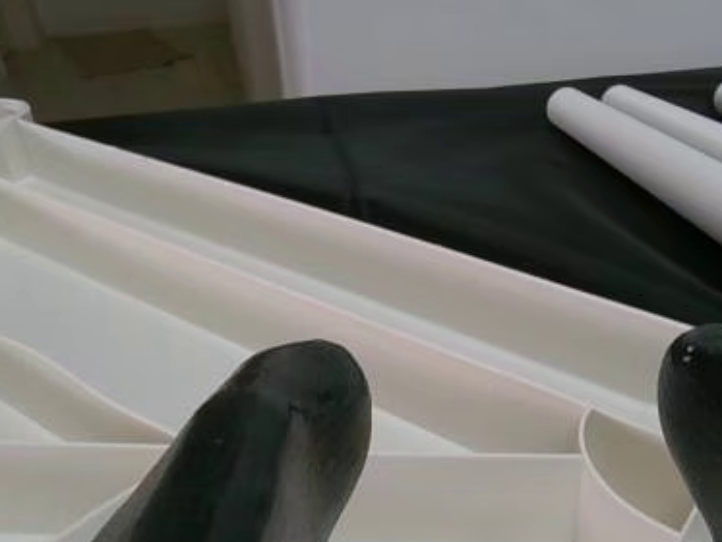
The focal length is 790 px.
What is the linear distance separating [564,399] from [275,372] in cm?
12.1

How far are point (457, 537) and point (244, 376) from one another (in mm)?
107

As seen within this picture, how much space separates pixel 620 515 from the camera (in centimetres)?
16.2

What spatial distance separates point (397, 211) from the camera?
0.40 metres

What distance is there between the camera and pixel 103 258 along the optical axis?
301 mm

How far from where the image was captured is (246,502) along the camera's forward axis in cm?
6.4

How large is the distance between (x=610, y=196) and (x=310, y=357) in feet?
1.20

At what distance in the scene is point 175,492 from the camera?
65 mm

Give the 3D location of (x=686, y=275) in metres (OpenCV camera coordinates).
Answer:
(0.143, 0.002, 0.338)

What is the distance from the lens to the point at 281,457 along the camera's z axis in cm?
7.1

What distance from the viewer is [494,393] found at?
19.9cm

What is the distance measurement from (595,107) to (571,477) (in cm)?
33.6

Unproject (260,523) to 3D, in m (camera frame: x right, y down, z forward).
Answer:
(-0.008, 0.020, 0.063)

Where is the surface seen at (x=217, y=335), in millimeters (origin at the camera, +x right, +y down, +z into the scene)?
(-46, 21, 264)

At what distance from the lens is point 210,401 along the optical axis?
0.08 metres

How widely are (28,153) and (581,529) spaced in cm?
30.2

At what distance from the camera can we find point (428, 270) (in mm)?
250
